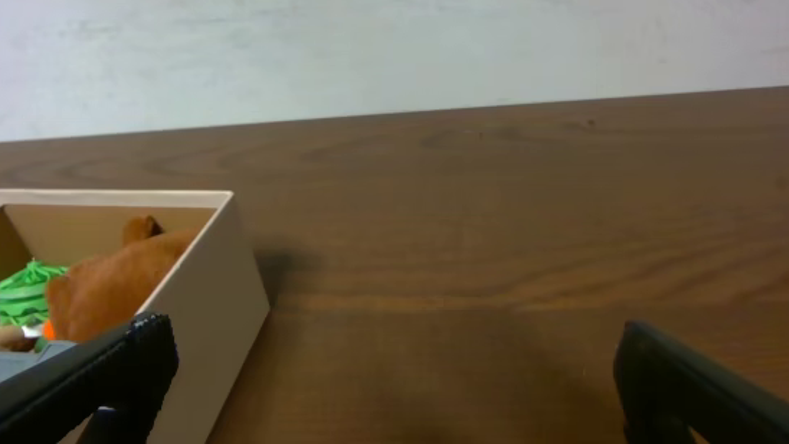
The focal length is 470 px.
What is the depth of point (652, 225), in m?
0.374
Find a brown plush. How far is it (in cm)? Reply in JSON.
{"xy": [97, 297], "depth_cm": 25.3}
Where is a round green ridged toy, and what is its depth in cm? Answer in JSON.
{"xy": [20, 304], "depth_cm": 30.0}
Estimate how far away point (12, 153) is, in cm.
63.2
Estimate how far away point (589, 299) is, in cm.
31.6
